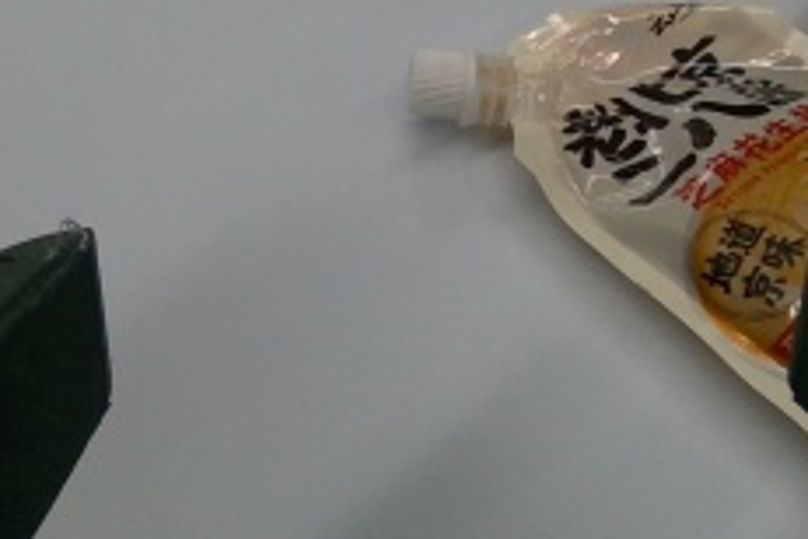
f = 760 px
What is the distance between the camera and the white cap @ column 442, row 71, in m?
Around 0.196m.
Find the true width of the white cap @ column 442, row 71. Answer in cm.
Around 1.6cm.
